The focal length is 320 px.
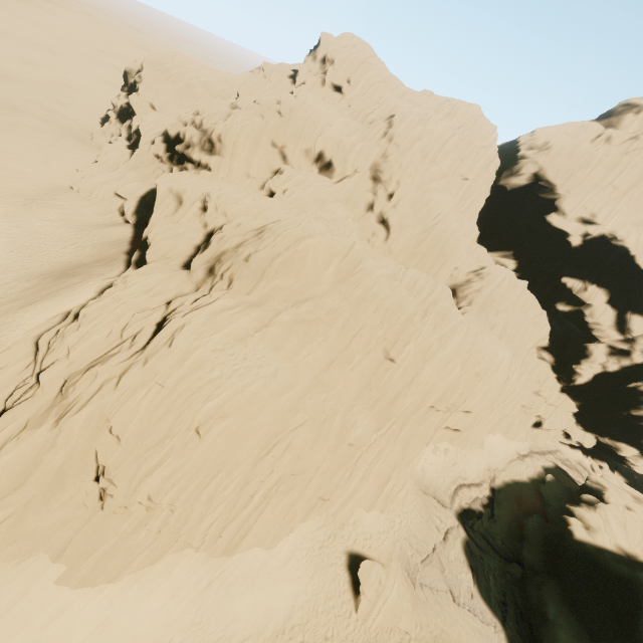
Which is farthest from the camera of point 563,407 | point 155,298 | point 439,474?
point 563,407

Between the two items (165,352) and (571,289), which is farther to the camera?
(571,289)

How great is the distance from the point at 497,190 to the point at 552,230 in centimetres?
911

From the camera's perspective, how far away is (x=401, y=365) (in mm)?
26500

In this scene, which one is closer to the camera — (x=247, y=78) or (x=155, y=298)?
(x=155, y=298)

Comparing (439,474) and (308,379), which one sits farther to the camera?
(439,474)

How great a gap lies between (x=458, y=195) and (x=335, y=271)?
28880mm

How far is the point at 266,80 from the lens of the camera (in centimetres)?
4278

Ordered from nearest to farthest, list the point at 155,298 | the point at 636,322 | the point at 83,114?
the point at 155,298 < the point at 636,322 < the point at 83,114

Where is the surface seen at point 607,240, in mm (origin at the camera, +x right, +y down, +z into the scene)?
(34979, -9897, 39344)

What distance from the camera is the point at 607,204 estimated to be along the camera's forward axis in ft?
131

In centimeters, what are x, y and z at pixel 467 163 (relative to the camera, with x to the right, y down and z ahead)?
(1922, -2081, 4228)

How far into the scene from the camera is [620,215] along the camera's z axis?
3956cm

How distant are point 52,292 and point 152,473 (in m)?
18.4

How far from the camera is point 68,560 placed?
15344 millimetres

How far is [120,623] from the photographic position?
1571 centimetres

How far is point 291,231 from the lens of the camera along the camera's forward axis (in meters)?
21.3

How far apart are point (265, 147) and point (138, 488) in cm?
3248

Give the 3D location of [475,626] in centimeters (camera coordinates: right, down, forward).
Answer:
(1085, 2144, 2261)

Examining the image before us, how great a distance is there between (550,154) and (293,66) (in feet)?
139

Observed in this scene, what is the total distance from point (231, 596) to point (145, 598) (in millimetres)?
4620

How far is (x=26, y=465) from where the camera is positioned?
1505 centimetres

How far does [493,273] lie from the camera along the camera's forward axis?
37.8m
